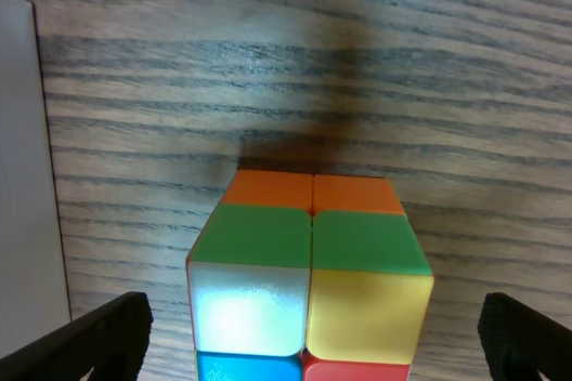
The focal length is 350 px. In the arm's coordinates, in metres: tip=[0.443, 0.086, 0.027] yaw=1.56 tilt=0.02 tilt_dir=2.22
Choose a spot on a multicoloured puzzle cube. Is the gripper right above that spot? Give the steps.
Multicoloured puzzle cube: pixel (311, 276)
Where the gripper would land: (309, 313)
Error right in the picture ≈ 0.000 m
Error up in the picture ≈ 0.026 m
Picture right, in the arm's axes = (cos(yaw), sin(yaw)) = (cos(1.56), sin(1.56)) = (0.011, 1.000)
Picture up, in the arm's axes = (-sin(yaw), cos(yaw)) = (-1.000, 0.011)
Move = error right * picture right + error up * picture up = 0.000 * (0.011, 1.000) + 0.026 * (-1.000, 0.011) = (-0.026, 0.000) m
New position = tip + move = (0.443, 0.086) + (-0.026, 0.000) = (0.417, 0.086) m
Distance to move = sqrt((-0.026)^2 + 0.000^2) = 0.026 m
Lined up (within 0.02 m)? 0.026 >= 0.02, so no
